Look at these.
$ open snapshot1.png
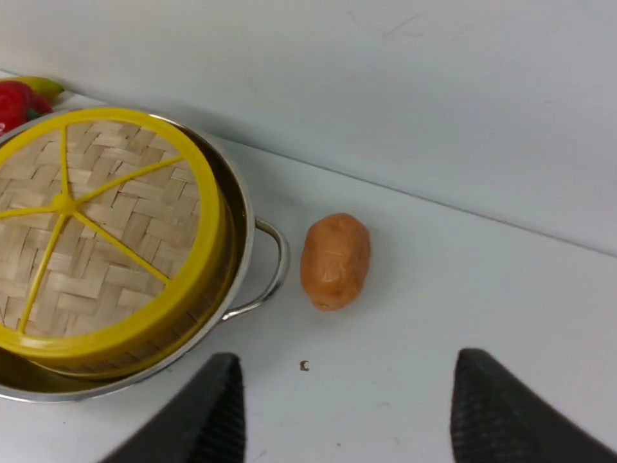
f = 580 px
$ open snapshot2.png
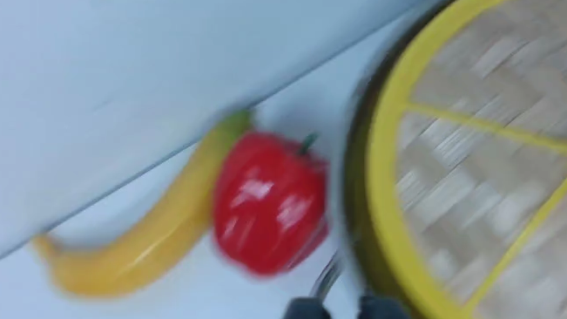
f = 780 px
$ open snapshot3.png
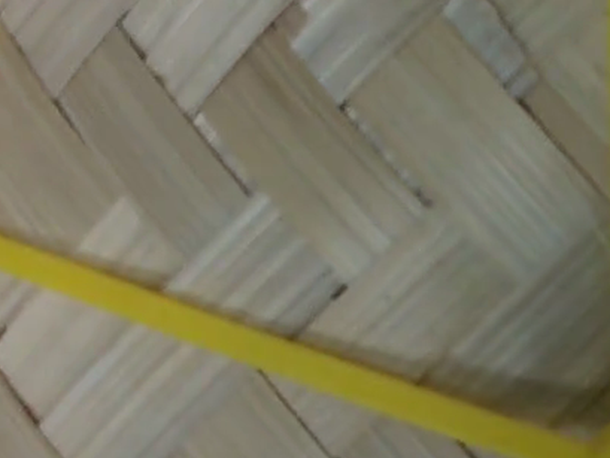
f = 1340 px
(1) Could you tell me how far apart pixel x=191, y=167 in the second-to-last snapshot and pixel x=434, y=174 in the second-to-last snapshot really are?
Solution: 6.9 inches
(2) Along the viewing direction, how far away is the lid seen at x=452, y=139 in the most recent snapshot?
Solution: 6.1 inches
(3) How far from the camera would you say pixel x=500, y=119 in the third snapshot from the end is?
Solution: 18.8 inches
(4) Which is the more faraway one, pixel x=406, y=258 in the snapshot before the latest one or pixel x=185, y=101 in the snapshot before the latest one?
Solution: Pixel x=185, y=101 in the snapshot before the latest one
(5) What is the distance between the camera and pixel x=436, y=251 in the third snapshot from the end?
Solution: 22.4 inches
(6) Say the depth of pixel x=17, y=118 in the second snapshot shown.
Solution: 16.0 inches
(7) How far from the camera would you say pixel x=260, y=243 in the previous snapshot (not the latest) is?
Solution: 17.8 inches
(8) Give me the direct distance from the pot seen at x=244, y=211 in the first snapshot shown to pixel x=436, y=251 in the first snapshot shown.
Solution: 7.6 inches
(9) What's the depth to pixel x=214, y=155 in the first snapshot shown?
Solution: 21.3 inches
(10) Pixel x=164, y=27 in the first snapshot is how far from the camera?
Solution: 20.9 inches
